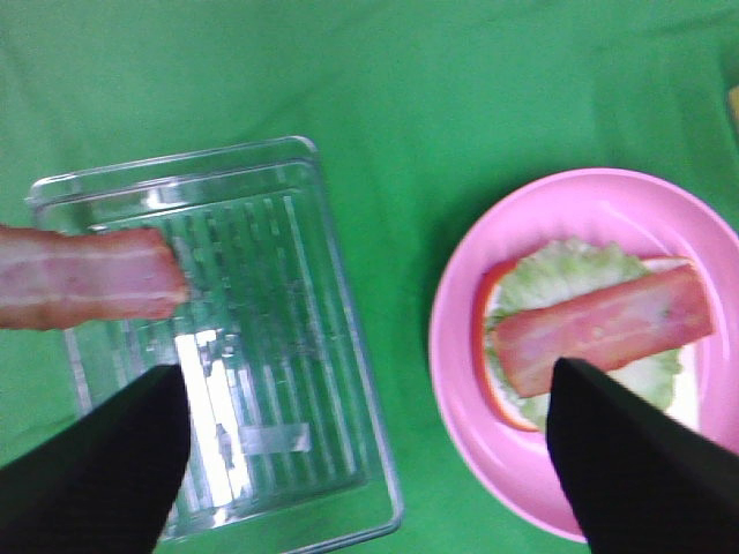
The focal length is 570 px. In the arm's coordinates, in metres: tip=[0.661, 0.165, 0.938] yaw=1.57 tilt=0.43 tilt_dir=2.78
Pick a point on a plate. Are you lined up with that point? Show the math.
Plate: at (598, 204)
Spot straight below the gripper: (302, 319)
Gap right in the image ~ 0.175 m
Gap up in the image ~ 0.069 m
Image right, in the arm's axes = (cos(yaw), sin(yaw)) = (cos(1.57), sin(1.57)) = (0.001, 1.000)
Image up, in the arm's axes = (-sin(yaw), cos(yaw)) = (-1.000, 0.001)
Move = gap right * image right + gap up * image up = 0.175 * (0.001, 1.000) + 0.069 * (-1.000, 0.001) = (-0.069, 0.175) m
Target = tip + move = (0.661, 0.165) + (-0.069, 0.175) = (0.592, 0.340) m
Distance to move = sqrt((-0.069)**2 + 0.175**2) = 0.188 m
Lined up (within 0.02 m)? 0.188 >= 0.02, so no
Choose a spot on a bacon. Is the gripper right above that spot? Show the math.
Bacon: at (62, 282)
Spot straight below the gripper: (302, 319)
Gap right in the image ~ -0.111 m
Gap up in the image ~ 0.020 m
Image right, in the arm's axes = (cos(yaw), sin(yaw)) = (cos(1.57), sin(1.57)) = (0.001, 1.000)
Image up, in the arm's axes = (-sin(yaw), cos(yaw)) = (-1.000, 0.001)
Move = gap right * image right + gap up * image up = -0.111 * (0.001, 1.000) + 0.020 * (-1.000, 0.001) = (-0.020, -0.111) m
Target = tip + move = (0.661, 0.165) + (-0.020, -0.111) = (0.641, 0.054) m
Distance to move = sqrt((-0.020)**2 + (-0.111)**2) = 0.113 m
Lined up (within 0.02 m)? 0.113 >= 0.02, so no
